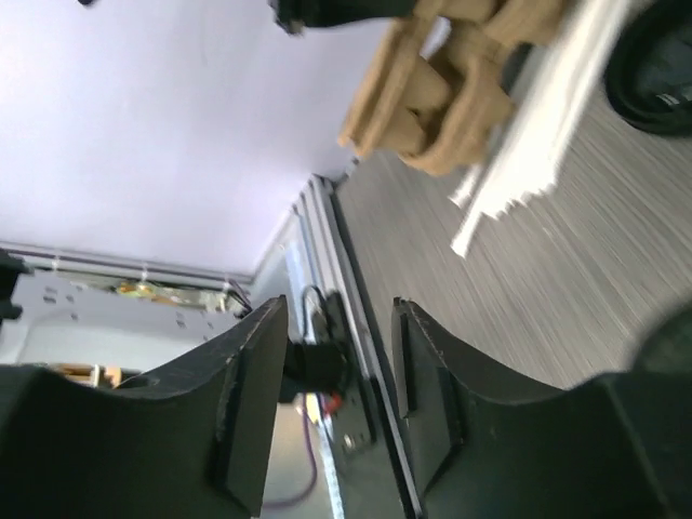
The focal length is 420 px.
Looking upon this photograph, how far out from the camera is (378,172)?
0.533 metres

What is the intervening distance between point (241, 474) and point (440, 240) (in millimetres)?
353

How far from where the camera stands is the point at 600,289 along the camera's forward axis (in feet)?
0.924

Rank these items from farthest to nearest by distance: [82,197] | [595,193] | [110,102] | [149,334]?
[82,197] > [110,102] > [149,334] > [595,193]

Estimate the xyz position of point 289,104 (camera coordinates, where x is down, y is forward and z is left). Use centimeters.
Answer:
(-21.3, 58.1, 8.0)

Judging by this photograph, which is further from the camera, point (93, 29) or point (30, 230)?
point (30, 230)

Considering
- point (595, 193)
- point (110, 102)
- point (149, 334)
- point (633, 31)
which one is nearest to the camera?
point (633, 31)

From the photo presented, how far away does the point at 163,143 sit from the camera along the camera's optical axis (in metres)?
0.586

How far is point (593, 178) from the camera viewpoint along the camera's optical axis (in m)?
0.298

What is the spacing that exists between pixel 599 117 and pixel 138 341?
40.5 cm

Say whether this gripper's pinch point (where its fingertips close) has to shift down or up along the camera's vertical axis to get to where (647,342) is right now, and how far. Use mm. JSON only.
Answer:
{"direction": "down", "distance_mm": 32}

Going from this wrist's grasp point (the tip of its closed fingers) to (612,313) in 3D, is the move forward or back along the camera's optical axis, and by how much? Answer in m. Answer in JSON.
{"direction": "forward", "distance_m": 0.123}

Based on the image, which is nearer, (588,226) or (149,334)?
(588,226)

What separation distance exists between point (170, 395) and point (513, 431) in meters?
0.046

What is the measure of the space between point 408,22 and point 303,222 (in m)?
0.424

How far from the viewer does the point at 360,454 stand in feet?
1.531

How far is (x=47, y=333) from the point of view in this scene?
323 millimetres

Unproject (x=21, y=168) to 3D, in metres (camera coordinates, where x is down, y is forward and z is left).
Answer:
(-0.123, 0.564, 0.440)

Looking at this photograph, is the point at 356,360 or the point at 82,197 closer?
the point at 356,360

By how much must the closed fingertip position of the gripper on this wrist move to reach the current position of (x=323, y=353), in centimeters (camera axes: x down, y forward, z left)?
(9.2, 34.7, 2.5)

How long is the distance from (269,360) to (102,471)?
0.238 ft

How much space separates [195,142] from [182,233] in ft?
0.634

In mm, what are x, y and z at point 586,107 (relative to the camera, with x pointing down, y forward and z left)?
(-112, 310, -177)

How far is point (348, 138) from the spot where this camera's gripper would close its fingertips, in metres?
0.224

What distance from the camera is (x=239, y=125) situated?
1.936ft

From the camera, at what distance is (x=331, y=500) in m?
0.502

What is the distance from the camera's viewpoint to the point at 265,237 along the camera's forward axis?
783mm
